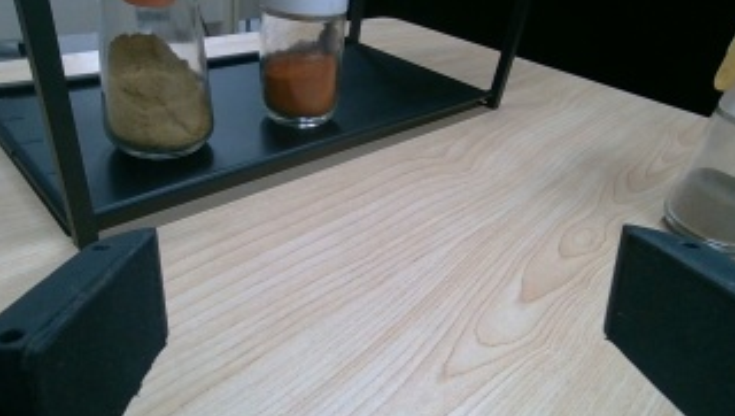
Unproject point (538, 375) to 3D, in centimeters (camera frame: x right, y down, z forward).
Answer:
(8.1, 8.0, 24.1)

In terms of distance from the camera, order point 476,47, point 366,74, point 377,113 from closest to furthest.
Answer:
point 377,113
point 366,74
point 476,47

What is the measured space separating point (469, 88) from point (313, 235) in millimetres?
322

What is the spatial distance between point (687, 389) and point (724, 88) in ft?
1.048

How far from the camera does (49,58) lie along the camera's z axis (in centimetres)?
20.5

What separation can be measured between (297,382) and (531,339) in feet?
0.407

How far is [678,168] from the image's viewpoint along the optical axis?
1.563ft

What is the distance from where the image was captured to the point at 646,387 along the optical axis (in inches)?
9.62

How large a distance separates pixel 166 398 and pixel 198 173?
170 mm

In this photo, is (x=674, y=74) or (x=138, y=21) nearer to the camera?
(x=138, y=21)

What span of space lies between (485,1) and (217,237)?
37.37 inches

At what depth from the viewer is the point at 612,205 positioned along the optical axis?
0.397 meters

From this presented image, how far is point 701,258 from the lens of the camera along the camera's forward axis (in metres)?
0.087

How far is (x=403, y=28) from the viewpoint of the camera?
0.817m

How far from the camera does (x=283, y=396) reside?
208mm

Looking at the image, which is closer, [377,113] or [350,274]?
[350,274]

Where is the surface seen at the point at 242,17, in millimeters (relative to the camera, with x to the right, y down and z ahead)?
(-488, -738, 1916)

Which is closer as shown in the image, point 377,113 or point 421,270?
point 421,270

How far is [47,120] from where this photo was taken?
21.9 cm

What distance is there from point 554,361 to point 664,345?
173 millimetres

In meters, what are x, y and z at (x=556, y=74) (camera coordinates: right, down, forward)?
(0.260, -0.184, 0.710)

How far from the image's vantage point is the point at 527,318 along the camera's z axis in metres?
0.274

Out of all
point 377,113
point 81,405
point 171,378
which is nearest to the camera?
point 81,405
